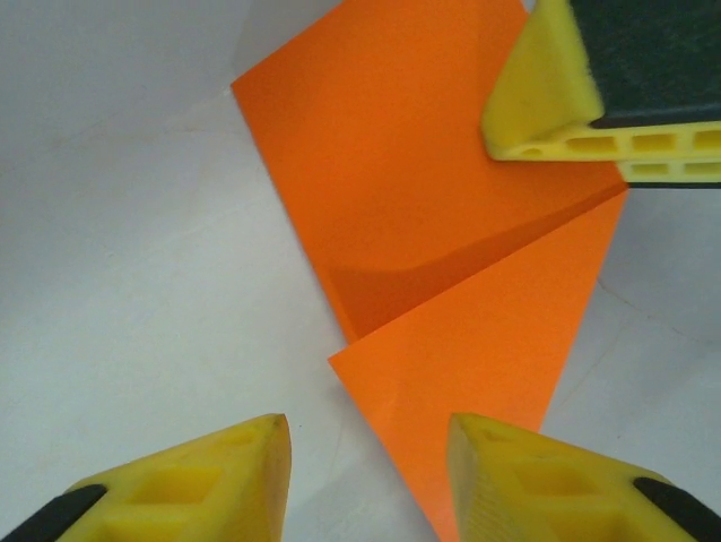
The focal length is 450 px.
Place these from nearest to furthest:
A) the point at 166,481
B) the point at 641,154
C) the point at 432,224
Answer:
1. the point at 166,481
2. the point at 641,154
3. the point at 432,224

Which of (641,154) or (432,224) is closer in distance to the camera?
(641,154)

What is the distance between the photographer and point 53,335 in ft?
0.483

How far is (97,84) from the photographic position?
0.157 m

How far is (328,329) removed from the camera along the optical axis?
16.2 cm

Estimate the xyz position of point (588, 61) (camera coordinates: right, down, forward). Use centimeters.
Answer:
(4.7, -4.3, 9.0)

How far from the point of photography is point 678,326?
0.607 ft

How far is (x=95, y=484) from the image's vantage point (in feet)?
0.212

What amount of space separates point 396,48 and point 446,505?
0.512ft

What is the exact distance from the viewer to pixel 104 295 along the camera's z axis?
0.495ft

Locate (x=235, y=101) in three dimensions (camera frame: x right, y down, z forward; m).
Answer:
(-0.047, -0.063, 0.165)

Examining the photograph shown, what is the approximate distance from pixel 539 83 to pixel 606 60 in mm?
15

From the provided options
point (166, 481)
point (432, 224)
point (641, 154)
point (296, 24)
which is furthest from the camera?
point (296, 24)

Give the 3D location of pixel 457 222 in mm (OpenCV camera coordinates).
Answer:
(31, -15, 141)

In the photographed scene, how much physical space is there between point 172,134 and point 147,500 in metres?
0.132

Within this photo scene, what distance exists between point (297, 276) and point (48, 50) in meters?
0.119

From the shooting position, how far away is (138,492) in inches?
2.48

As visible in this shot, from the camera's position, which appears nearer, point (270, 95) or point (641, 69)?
point (641, 69)

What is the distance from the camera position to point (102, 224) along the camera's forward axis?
153 millimetres

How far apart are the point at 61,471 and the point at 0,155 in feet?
0.353

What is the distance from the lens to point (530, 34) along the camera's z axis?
0.102 m

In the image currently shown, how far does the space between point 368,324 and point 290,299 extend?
0.030m

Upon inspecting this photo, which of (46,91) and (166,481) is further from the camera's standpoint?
(46,91)
